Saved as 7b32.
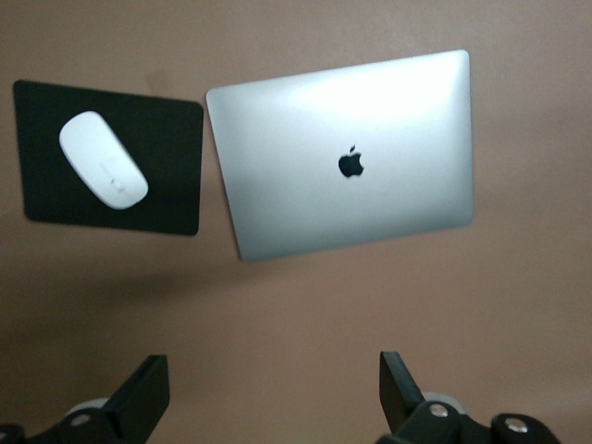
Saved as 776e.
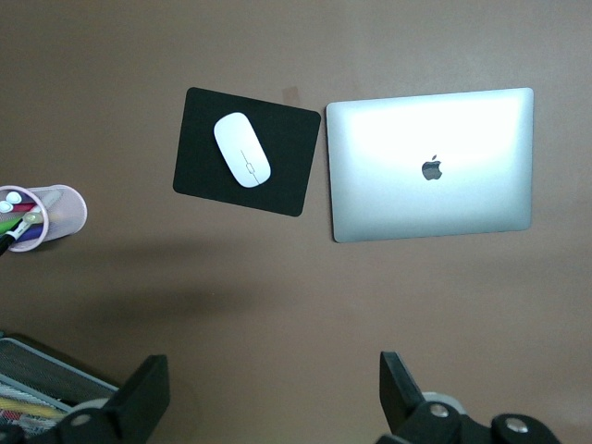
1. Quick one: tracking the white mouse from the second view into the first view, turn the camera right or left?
Left
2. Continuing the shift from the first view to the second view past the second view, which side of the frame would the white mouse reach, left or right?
Right
